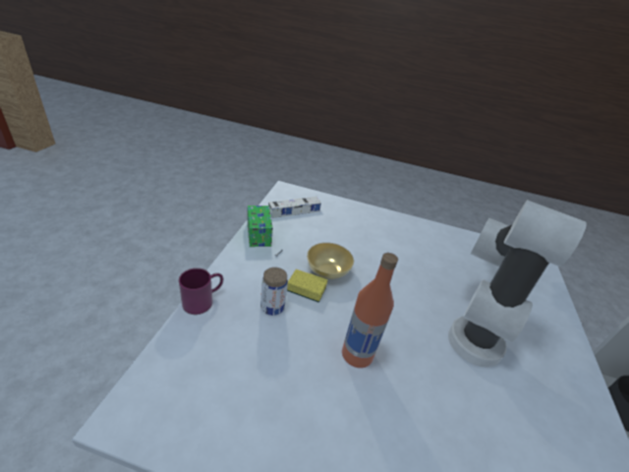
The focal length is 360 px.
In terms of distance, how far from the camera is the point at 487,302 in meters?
0.801

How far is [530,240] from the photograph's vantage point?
0.722m

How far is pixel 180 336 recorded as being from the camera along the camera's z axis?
2.701 ft

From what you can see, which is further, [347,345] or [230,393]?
[347,345]

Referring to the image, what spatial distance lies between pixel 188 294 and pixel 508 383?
770 mm

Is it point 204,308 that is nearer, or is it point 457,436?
point 457,436

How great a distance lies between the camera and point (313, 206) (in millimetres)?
1272

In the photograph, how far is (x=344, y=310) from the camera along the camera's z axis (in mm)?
950

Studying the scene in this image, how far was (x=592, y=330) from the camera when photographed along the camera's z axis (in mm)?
2015

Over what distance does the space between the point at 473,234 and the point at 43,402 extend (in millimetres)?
1707

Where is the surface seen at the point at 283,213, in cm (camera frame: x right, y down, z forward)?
(-10.6, -7.6, 124.1)

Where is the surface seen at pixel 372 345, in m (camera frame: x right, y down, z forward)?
(0.125, 0.234, 0.772)

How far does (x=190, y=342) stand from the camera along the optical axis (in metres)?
0.815

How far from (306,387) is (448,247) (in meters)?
0.726

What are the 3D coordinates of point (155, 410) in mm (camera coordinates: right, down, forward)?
(-303, 333, 690)

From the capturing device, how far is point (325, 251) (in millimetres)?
1090

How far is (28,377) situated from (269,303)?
121.0 centimetres

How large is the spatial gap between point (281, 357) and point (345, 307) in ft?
0.750

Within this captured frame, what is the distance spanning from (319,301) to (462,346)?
36.5 centimetres

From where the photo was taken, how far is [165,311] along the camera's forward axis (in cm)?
174.5
